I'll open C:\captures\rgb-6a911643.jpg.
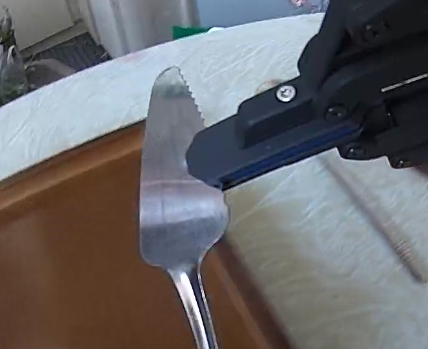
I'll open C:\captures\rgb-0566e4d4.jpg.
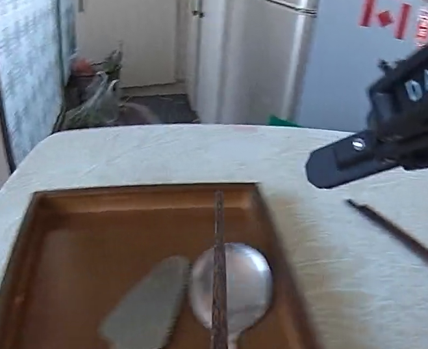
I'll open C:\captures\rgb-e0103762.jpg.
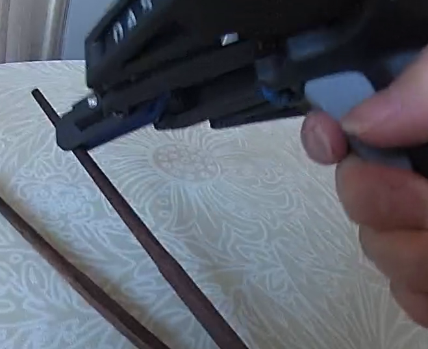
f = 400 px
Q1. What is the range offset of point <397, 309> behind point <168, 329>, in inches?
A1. About 1.9 inches

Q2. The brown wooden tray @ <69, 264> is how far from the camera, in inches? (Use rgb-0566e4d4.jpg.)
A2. About 10.0 inches

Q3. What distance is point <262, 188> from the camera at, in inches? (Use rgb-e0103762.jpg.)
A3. About 10.3 inches

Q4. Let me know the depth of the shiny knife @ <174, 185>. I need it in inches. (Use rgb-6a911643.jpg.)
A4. About 4.9 inches

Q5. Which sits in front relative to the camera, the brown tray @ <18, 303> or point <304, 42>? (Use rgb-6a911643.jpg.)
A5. The brown tray @ <18, 303>

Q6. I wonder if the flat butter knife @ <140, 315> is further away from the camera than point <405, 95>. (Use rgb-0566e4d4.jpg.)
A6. Yes

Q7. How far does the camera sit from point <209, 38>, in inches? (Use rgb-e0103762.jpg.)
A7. About 4.2 inches

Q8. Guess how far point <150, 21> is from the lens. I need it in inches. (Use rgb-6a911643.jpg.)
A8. About 45.1 inches

